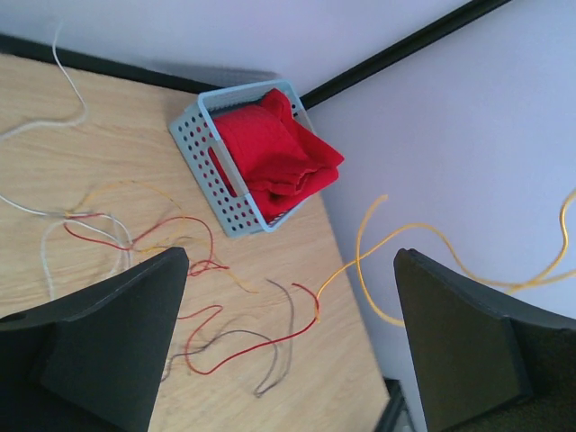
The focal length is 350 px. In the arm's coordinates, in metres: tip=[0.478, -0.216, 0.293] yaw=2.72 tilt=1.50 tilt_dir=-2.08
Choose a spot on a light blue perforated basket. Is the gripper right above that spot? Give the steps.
Light blue perforated basket: pixel (194, 132)
Where the gripper would land: (26, 351)
Error right in the image ≈ 0.080 m
Error up in the image ≈ 0.293 m
Image right, in the arm's axes = (cos(yaw), sin(yaw)) = (cos(2.72), sin(2.72)) = (-0.912, 0.409)
Image up, in the arm's axes = (-sin(yaw), cos(yaw)) = (-0.409, -0.912)
Move = error right * image right + error up * image up = 0.080 * (-0.912, 0.409) + 0.293 * (-0.409, -0.912) = (-0.193, -0.234) m
Target = tip + move = (0.478, -0.216) + (-0.193, -0.234) = (0.285, -0.450) m
Length of the move = sqrt((-0.193)^2 + (-0.234)^2) = 0.303 m
Lined up (within 0.02 m)? 0.303 >= 0.02, so no
